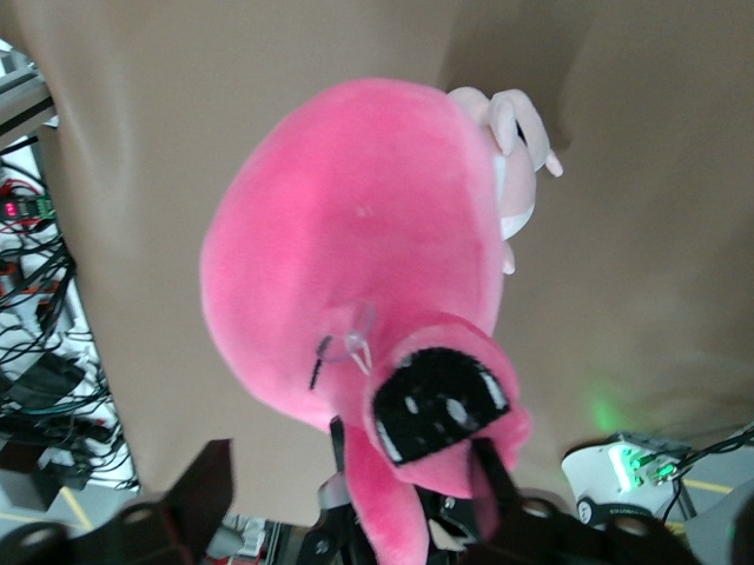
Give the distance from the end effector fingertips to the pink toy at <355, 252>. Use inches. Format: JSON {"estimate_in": 2.8}
